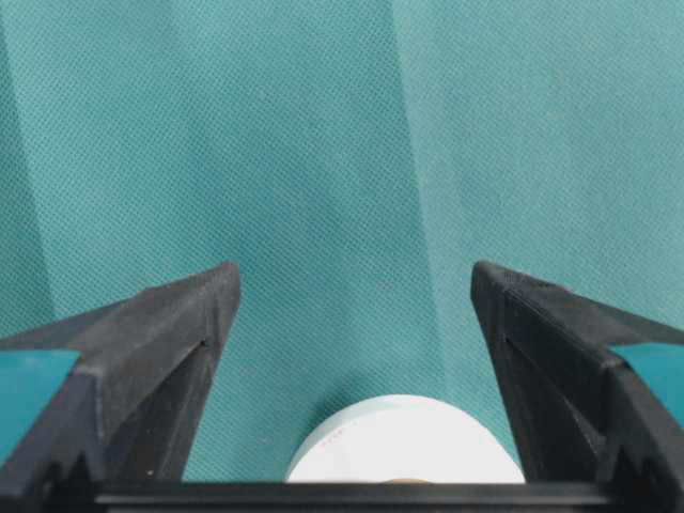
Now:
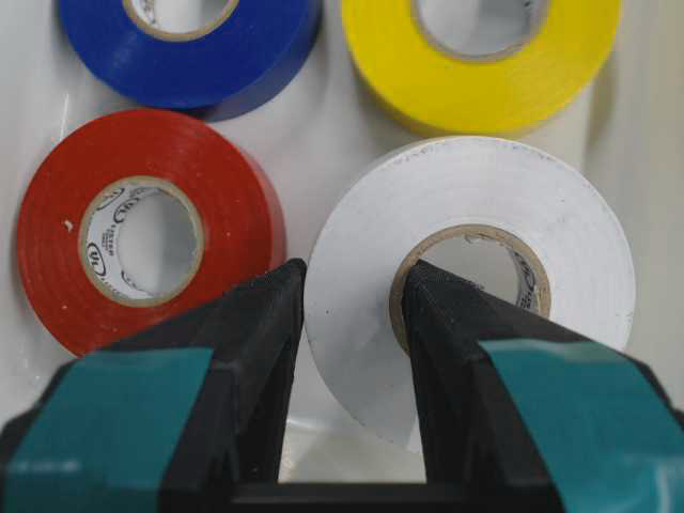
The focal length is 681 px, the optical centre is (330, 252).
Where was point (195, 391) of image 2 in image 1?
on the gripper
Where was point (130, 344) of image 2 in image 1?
on the gripper
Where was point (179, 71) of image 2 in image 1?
out of view
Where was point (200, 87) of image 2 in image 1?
out of view
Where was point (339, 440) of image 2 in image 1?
out of view
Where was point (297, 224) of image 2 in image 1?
out of view
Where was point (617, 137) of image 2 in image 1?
out of view
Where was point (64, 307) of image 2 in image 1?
out of view
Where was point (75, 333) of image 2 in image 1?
out of view
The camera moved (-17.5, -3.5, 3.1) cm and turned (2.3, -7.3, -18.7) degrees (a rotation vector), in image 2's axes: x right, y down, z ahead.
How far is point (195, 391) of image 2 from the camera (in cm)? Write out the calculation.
In image 1: it moves with the camera, so can't triangulate
Depth ≈ 7.8 cm
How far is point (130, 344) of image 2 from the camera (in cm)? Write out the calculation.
In image 1: it moves with the camera, so can't triangulate
Depth ≈ 9.3 cm
